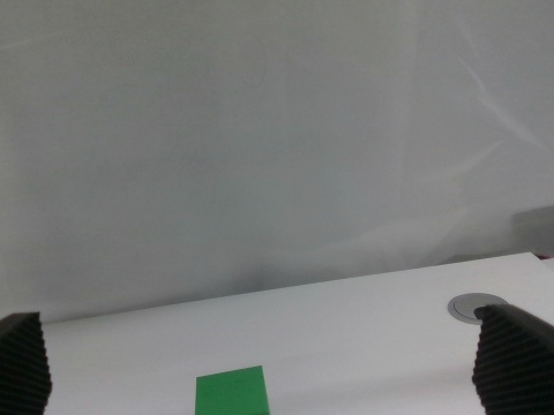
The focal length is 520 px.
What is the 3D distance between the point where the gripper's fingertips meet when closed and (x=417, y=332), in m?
0.41

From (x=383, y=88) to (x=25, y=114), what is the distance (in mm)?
380

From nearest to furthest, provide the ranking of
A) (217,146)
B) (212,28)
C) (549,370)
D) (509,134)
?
1. (549,370)
2. (212,28)
3. (217,146)
4. (509,134)

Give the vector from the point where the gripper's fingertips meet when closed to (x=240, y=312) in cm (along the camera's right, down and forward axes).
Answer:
(-3.8, 8.3, 45.2)

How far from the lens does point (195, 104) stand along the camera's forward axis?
54.6 cm

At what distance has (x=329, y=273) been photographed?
25.51 inches

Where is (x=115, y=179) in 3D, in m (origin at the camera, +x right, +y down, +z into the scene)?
(-0.176, -0.031, 0.558)

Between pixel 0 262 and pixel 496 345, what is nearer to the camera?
pixel 496 345

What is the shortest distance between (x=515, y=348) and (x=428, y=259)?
0.58 metres

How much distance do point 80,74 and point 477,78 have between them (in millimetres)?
428

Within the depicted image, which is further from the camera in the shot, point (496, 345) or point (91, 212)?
point (91, 212)

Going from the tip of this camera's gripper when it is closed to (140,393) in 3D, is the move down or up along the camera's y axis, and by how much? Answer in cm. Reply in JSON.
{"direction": "down", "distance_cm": 13.4}

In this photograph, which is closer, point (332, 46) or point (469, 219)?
point (332, 46)

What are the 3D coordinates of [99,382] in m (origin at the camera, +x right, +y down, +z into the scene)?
(-0.167, 0.165, 0.483)

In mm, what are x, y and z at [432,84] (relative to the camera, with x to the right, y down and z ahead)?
(170, -135, 591)

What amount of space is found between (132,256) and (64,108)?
18.0 centimetres

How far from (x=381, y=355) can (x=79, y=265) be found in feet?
1.13

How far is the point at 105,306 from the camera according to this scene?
60.9 cm

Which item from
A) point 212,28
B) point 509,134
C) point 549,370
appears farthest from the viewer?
point 509,134

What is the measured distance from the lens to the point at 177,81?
0.54 m

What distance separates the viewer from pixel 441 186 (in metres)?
0.64

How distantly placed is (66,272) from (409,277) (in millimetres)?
393

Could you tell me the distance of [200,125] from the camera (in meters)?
0.55

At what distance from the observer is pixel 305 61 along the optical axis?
55.2 centimetres

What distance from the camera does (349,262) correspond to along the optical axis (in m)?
0.65

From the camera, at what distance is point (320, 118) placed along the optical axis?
577mm

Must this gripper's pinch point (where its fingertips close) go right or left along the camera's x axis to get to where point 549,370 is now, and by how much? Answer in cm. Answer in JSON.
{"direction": "right", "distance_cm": 5.0}
